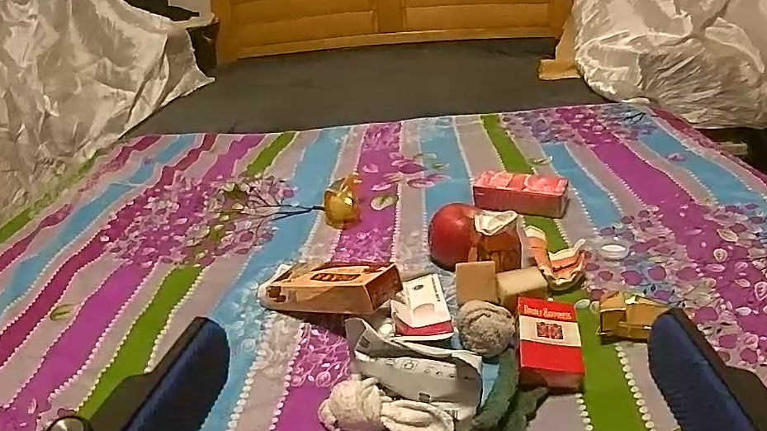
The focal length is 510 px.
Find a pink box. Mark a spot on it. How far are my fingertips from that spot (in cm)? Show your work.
Where the fingertips would meet: at (440, 314), depth ≈ 13.1 cm
Pink box: at (520, 191), depth ≈ 71.0 cm
Forward = object depth - fingertip depth = 71.0 - 13.1 = 57.9 cm
Right of the fingertips ≈ 11.2 cm
Down from the fingertips ≈ -2.1 cm
Total distance = √(forward² + right² + down²) = √(57.9² + 11.2² + (-2.1)²) = 59.0 cm
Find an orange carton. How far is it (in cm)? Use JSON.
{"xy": [337, 287], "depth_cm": 45.3}
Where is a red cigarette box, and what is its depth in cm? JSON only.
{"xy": [547, 343], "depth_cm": 41.6}
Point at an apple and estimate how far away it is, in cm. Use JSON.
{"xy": [453, 234], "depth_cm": 58.6}
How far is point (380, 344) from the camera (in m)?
0.40
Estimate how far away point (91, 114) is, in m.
1.33
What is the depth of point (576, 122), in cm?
109.2
